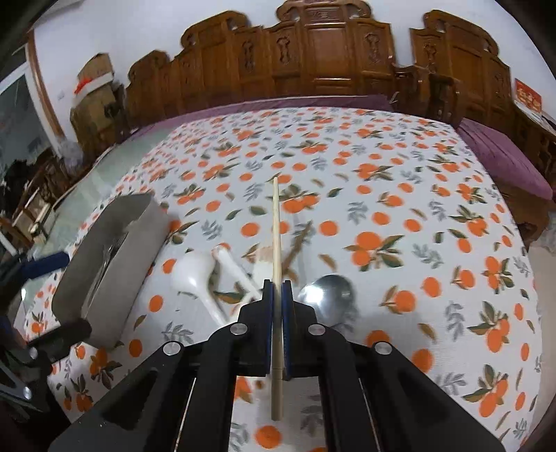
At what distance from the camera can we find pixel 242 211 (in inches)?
10.48

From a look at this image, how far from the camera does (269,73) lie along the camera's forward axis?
96.2 centimetres

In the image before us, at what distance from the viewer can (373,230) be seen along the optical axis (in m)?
0.213

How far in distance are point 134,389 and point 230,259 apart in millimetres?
177

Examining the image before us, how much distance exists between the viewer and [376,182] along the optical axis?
0.261 m

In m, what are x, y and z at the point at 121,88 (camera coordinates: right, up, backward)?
(-1.504, 1.416, -1.282)

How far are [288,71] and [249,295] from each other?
120.8 cm

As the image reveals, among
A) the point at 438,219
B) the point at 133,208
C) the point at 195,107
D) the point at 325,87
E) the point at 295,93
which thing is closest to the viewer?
the point at 438,219

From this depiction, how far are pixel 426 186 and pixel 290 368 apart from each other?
293 mm

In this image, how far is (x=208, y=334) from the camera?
0.560 feet

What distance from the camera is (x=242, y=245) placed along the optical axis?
9.09 inches

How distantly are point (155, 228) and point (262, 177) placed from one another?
0.167m

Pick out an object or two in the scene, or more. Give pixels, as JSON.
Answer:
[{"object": "bamboo chopstick", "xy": [276, 226]}]

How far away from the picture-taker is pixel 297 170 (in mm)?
305

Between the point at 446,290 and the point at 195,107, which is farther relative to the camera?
the point at 195,107

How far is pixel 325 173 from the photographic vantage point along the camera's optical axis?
0.290 metres

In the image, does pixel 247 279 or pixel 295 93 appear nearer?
pixel 247 279

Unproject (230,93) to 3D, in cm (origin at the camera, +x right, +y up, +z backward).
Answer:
(-28.5, 87.6, -110.1)
